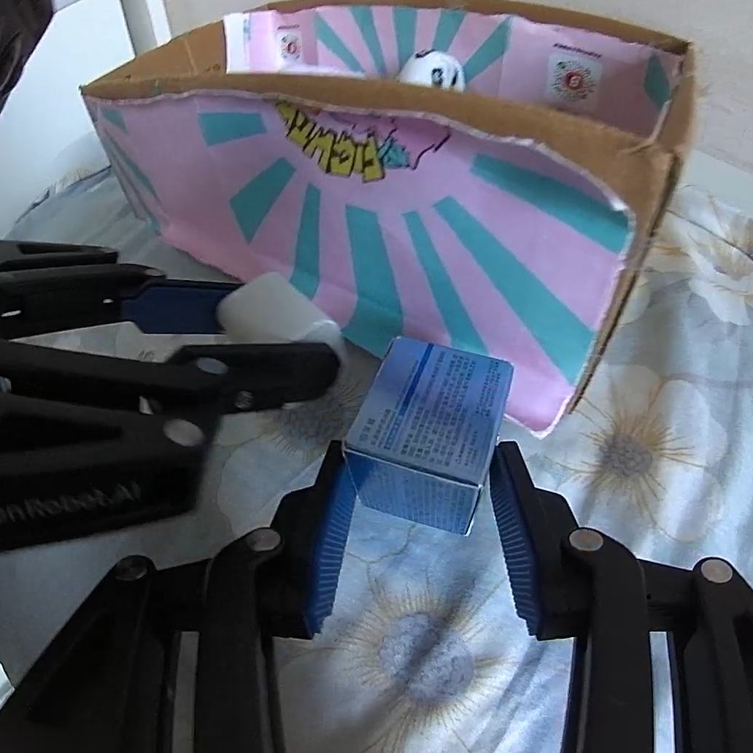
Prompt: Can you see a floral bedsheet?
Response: Yes.

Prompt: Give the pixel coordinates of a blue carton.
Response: (427, 441)

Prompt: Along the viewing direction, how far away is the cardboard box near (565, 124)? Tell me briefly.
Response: The range from the camera to the cardboard box near (565, 124) is 3.0 inches.

